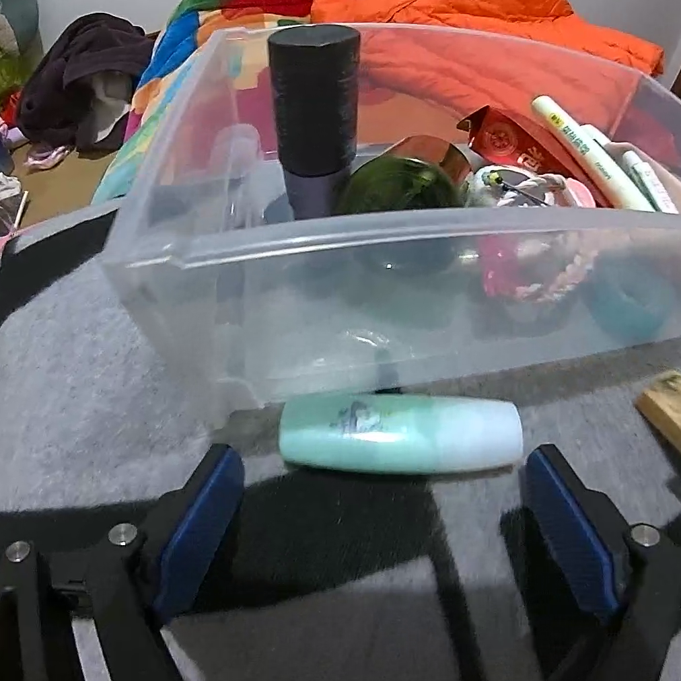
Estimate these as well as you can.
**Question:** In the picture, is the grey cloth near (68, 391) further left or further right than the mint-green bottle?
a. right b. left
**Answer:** b. left

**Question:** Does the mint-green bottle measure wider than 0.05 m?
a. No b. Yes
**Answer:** a. No

